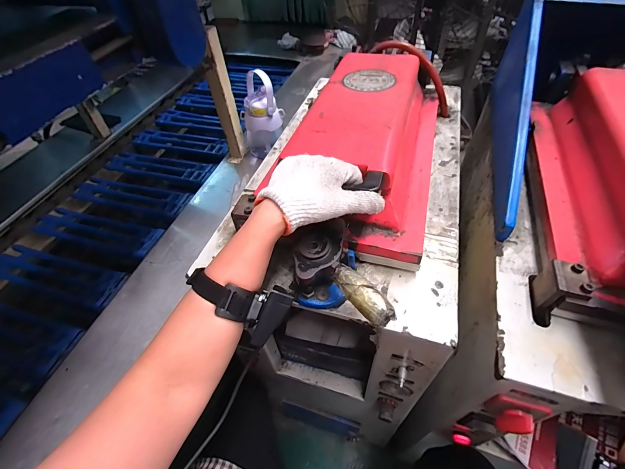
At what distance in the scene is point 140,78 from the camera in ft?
4.997

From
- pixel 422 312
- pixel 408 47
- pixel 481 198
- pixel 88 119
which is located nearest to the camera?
pixel 422 312

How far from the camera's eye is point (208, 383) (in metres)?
0.329

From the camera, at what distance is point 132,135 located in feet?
3.730

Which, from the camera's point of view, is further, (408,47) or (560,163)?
(408,47)

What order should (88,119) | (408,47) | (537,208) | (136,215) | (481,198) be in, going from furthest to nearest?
(136,215)
(88,119)
(408,47)
(481,198)
(537,208)

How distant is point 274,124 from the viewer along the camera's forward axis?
33.89 inches

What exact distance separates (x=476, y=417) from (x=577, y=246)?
0.291 metres

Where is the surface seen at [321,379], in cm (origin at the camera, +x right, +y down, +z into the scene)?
(2.1, 33.7, 72.6)

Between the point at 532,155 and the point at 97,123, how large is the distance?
3.936ft

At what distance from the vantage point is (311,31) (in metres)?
1.830

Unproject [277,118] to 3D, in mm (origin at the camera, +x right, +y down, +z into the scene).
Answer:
(-98, -320, 858)

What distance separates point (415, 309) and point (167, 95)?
4.321ft

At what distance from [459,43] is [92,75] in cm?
181.7

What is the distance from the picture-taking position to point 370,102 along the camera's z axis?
535 mm

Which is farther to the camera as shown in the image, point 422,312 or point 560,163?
point 560,163

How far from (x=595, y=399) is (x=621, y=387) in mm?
37

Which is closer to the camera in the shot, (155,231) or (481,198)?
(481,198)

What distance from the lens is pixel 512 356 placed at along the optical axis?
14.73 inches

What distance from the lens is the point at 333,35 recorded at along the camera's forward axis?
4.859 ft

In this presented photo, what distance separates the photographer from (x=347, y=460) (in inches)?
40.04

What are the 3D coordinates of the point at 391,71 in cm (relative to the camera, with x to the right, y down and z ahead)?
(15.6, -32.2, 61.7)

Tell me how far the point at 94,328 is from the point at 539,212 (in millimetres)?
819
